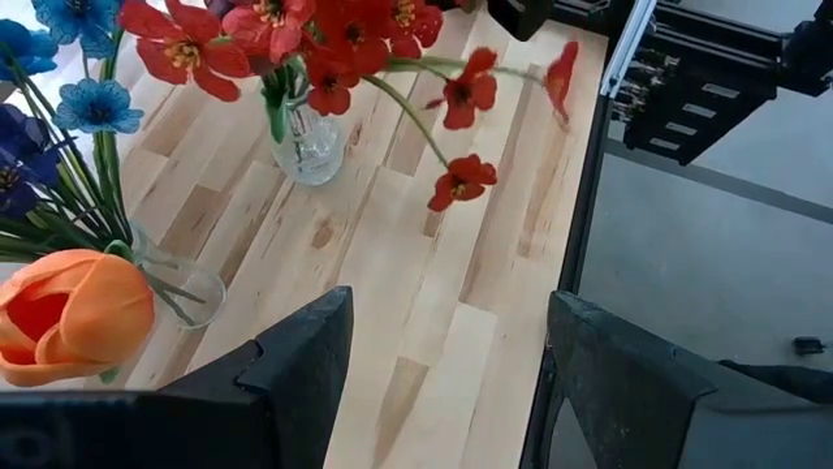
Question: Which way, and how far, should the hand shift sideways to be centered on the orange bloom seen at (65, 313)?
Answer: That's 8.6 centimeters left.

